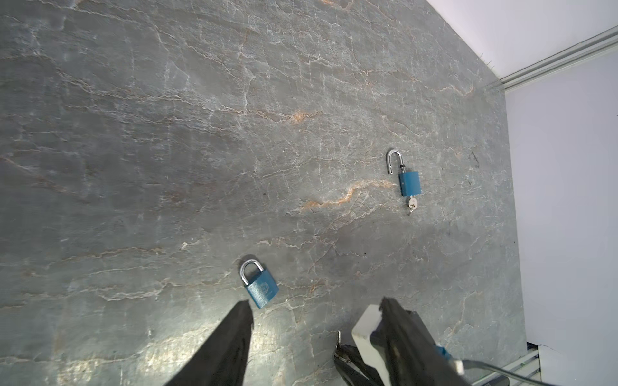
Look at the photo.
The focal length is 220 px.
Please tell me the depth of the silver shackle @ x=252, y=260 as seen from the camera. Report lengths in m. 0.212 meters.
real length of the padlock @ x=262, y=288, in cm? 4.2 centimeters.
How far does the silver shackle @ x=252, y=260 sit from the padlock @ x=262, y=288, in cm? 2.7 centimeters.
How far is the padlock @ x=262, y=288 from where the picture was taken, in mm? 207 millimeters.
